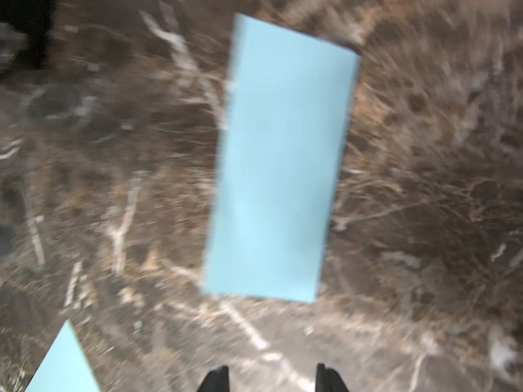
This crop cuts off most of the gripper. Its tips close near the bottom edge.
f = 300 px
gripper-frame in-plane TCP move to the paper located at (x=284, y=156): right: 1 centimetre, then up: 4 centimetres
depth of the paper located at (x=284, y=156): 16 centimetres
